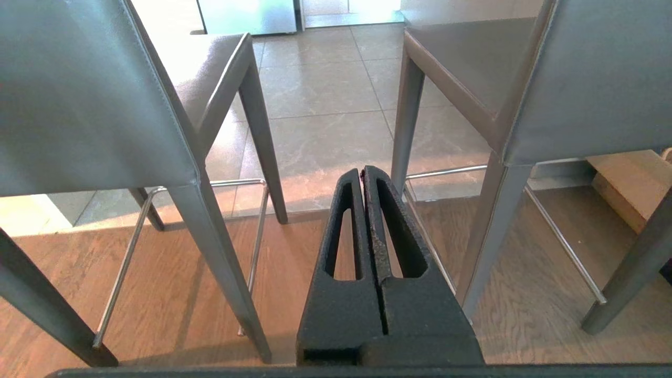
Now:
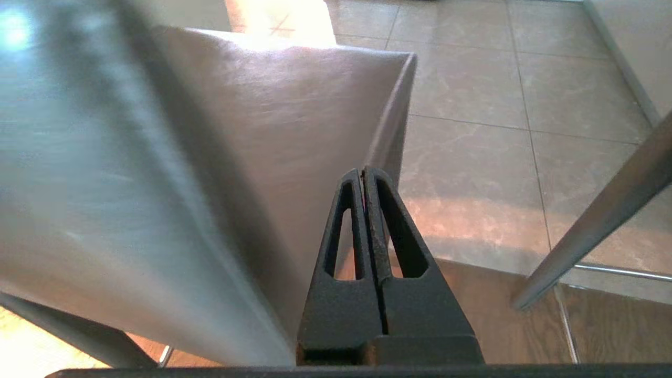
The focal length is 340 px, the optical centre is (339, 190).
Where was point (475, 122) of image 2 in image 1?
[341, 112]
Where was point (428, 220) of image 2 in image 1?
[316, 185]
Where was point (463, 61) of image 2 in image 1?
[324, 73]
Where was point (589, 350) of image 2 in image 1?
[445, 235]
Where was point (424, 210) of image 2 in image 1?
[312, 179]
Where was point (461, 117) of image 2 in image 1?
[330, 111]
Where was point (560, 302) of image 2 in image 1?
[421, 212]
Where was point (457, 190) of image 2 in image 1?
[335, 161]
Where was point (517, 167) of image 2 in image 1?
[377, 136]
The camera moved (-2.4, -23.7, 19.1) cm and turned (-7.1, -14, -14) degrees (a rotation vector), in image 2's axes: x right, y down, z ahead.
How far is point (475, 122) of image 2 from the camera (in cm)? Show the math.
Match in image 1: (341, 112)
Lens distortion: small
With the camera's turn undone = (341, 112) rotated by (7.1, 14, 14) degrees = (453, 76)
Shift in y = 76 - 122 = -46 px
Pixels from centre = 76 - 190 = -114 px
Depth = (focal length * move down - pixels from centre * move ahead) / shift = (340 * (-23.7) - (-114) * 19.1) / (-46) = (-8058 - (-2177.4)) / (-46) = -5880.6 / (-46) = 127.8 cm
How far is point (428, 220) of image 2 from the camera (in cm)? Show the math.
Match in image 1: (316, 185)
Lens distortion: small
With the camera's turn undone = (316, 185) rotated by (7.1, 14, 14) degrees = (406, 147)
Shift in y = 147 - 220 = -73 px
Pixels from centre = 147 - 190 = -43 px
Depth = (focal length * move down - pixels from centre * move ahead) / shift = (340 * (-23.7) - (-43) * 19.1) / (-73) = (-8058 - (-821.3)) / (-73) = -7236.7 / (-73) = 99.1 cm
